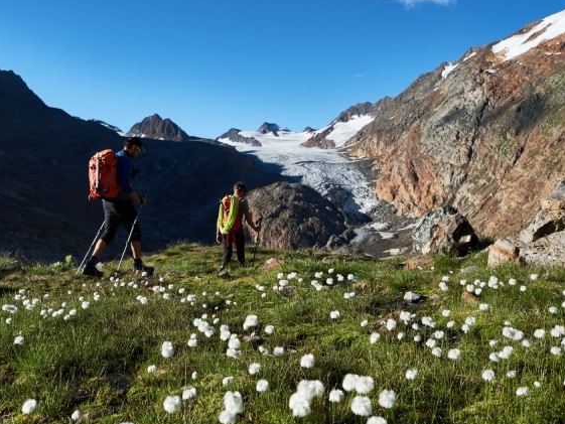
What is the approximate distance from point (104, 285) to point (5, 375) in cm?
506

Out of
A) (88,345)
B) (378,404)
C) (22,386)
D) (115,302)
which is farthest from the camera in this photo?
(115,302)

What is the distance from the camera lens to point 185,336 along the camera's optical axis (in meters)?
5.18

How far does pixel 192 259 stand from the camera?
1445cm

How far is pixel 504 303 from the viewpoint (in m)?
5.90

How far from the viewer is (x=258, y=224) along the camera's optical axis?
13.0m

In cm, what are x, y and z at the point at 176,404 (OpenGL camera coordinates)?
(-66, -120, -261)

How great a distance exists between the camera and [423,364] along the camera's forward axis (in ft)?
12.7

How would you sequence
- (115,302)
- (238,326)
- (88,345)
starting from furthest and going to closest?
1. (115,302)
2. (238,326)
3. (88,345)

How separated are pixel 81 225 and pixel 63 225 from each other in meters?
5.09

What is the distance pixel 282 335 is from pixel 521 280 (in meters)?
4.41

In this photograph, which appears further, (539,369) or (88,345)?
(88,345)

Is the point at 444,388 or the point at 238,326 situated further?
the point at 238,326

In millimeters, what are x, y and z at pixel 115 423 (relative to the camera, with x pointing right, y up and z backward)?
(-1285, -1625, -3196)

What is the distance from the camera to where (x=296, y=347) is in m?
4.87

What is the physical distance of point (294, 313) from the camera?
20.0 ft

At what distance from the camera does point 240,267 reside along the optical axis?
1176 centimetres

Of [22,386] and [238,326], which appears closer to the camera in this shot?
[22,386]

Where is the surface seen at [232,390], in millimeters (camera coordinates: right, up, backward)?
(-432, -1524, -3590)

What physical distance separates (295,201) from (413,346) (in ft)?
232

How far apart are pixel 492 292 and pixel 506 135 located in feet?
243

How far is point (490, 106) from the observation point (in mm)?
77458

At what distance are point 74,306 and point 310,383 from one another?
550 centimetres
